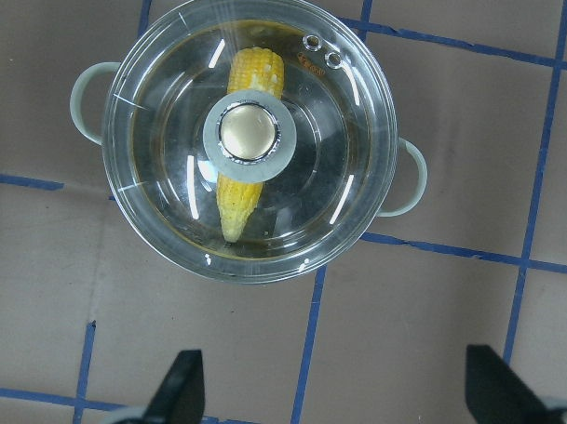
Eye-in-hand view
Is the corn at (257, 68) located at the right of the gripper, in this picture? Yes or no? No.
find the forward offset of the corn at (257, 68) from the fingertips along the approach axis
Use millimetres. 251 mm.
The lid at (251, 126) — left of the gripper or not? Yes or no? Yes.
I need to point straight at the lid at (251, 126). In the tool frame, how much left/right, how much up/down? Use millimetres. Left 45 mm, up 93 mm.
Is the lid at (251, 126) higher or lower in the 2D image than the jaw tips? Higher.
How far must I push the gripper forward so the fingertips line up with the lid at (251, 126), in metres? 0.146 m.
